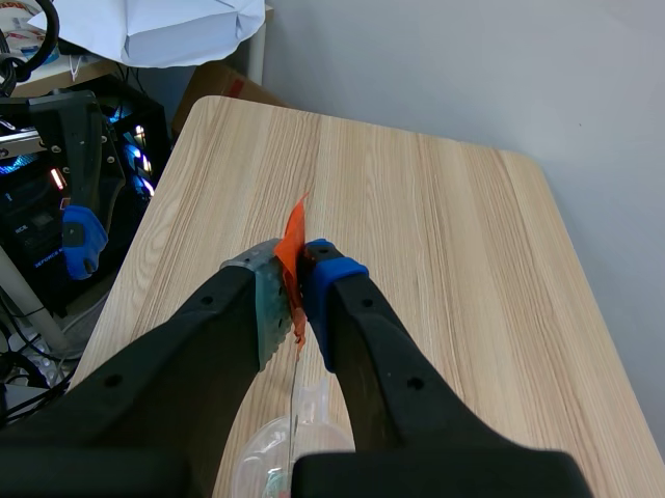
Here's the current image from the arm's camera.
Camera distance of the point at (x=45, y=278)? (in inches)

~39.7 inches

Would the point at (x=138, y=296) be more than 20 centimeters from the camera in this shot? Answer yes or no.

yes

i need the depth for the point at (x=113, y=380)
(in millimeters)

~64 millimeters

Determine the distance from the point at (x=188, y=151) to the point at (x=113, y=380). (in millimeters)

~555 millimeters

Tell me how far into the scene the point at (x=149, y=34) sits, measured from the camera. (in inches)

~24.7 inches

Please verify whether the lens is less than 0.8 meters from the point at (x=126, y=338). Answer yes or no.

yes

